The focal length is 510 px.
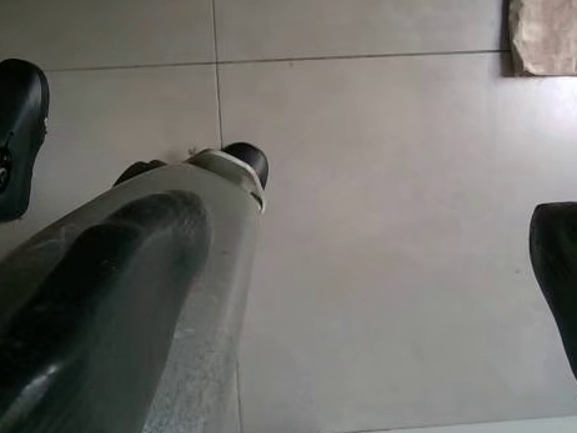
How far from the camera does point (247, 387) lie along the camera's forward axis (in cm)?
69.1

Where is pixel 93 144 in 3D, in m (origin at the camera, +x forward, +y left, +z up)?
(0.631, 0.242, 0.091)

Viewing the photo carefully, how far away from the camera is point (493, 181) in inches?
24.96

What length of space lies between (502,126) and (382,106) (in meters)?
0.157

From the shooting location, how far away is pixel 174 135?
0.627 meters

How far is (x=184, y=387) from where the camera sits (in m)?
0.108

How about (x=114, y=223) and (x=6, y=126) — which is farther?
(x=6, y=126)

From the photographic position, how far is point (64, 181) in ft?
2.100

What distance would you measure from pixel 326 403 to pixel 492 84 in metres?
0.474

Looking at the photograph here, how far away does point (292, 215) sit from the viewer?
644 millimetres

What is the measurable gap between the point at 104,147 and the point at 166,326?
58.9 centimetres

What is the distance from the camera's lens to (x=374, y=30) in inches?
23.63

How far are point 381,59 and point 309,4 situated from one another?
111 millimetres

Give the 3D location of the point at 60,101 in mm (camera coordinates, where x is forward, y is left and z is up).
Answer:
(622, 279, 142)

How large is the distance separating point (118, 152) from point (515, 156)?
0.504m

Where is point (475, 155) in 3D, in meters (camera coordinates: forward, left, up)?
(0.628, -0.240, 0.079)

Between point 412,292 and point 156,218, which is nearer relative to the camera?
point 156,218

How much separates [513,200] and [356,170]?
0.691 feet

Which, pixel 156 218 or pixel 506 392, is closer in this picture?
pixel 156 218

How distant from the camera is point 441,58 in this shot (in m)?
0.606

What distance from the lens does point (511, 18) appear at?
590mm
